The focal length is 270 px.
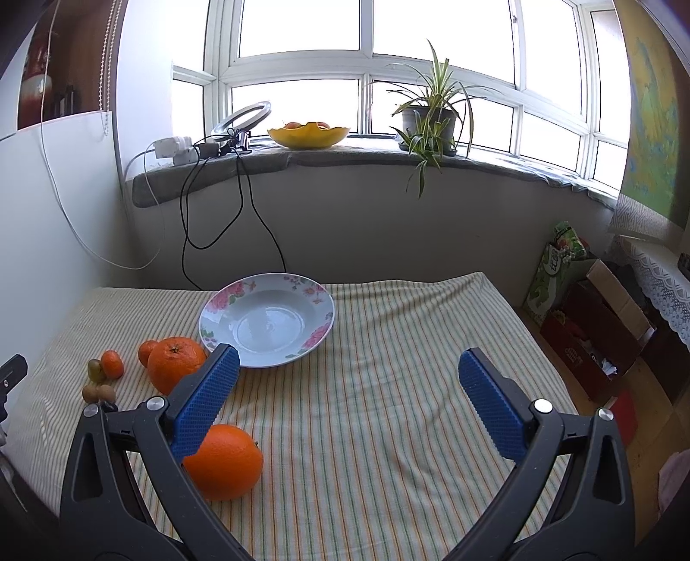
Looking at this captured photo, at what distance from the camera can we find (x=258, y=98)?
1.036 meters

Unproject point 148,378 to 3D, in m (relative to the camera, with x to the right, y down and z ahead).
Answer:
(-0.251, 0.134, 0.247)

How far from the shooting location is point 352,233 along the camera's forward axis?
59.5 cm

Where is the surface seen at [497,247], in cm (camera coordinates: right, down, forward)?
(41.3, -6.8, 64.3)

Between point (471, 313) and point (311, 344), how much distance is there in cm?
23.6

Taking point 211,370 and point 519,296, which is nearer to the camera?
point 211,370

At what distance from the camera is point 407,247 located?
0.624m

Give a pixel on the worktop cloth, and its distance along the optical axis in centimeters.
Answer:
(388,389), 26.3 centimeters

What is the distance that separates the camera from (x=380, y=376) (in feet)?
0.914

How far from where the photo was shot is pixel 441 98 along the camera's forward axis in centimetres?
47.4

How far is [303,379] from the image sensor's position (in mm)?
275

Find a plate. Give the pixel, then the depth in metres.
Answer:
(216,309), 0.334 metres

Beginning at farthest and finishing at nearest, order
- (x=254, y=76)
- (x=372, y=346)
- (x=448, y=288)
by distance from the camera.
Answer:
(x=254, y=76) > (x=448, y=288) > (x=372, y=346)

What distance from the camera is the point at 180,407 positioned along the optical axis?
0.062 m

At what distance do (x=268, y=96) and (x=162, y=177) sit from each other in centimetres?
84.0

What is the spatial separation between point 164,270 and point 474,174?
2.699 feet

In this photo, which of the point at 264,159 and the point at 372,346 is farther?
the point at 264,159

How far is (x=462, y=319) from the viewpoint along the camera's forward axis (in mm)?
350

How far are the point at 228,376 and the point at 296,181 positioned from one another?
1.613ft
